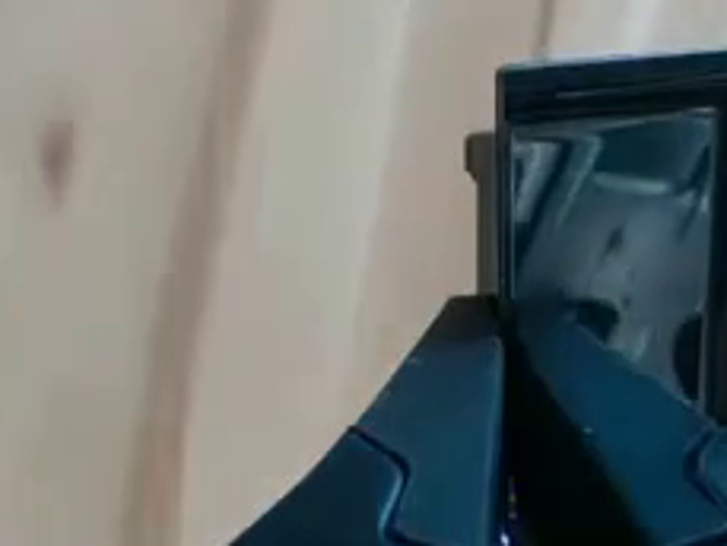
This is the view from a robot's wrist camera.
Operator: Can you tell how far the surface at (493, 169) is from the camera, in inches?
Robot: approx. 4.3 in
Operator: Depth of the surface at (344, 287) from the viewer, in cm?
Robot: approx. 31.0 cm
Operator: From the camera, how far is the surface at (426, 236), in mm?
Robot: approx. 319 mm
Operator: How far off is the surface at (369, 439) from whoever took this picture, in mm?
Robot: approx. 76 mm
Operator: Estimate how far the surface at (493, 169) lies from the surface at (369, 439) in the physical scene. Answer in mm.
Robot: approx. 43 mm
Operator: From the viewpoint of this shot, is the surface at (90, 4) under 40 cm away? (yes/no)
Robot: yes
